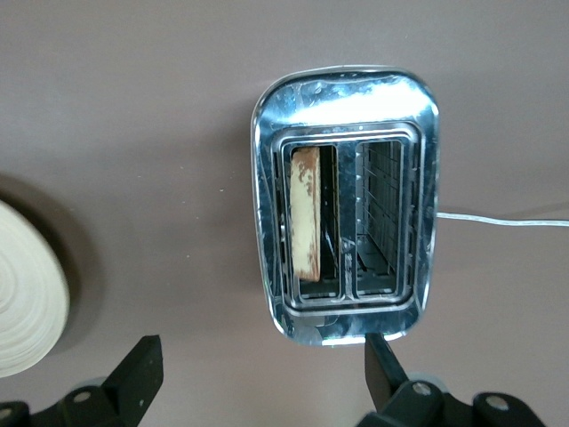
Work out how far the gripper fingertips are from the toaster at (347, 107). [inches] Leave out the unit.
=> 7.1
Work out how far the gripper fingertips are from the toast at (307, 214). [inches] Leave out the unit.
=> 5.2
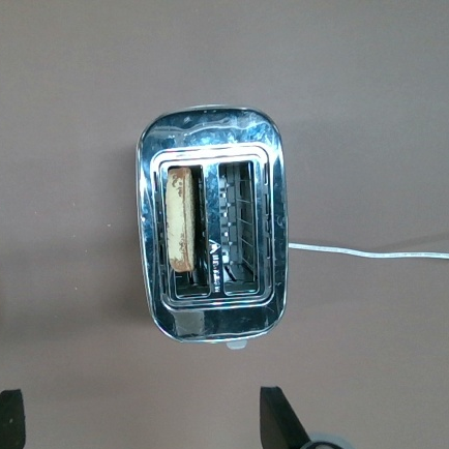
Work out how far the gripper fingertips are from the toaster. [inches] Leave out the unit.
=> 10.5
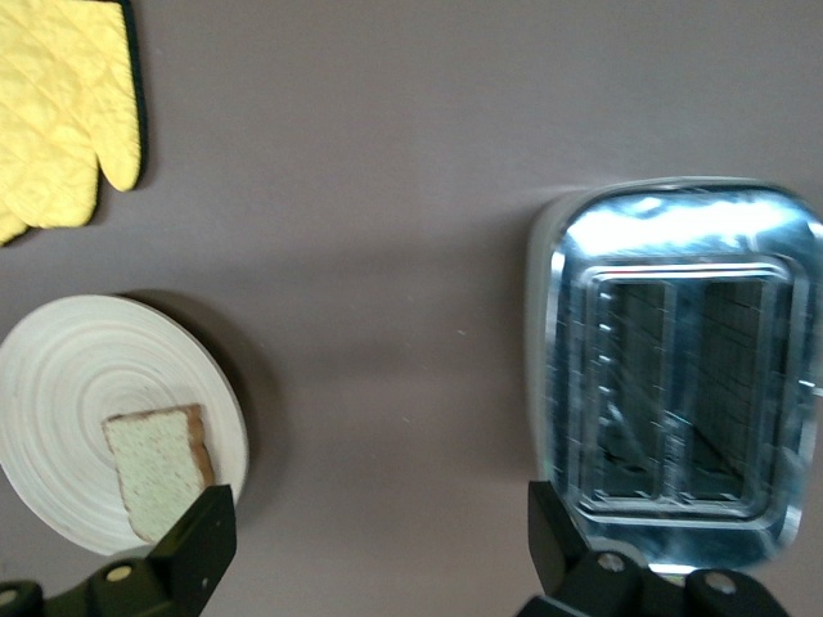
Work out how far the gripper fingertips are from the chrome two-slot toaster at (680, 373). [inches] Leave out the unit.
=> 8.3
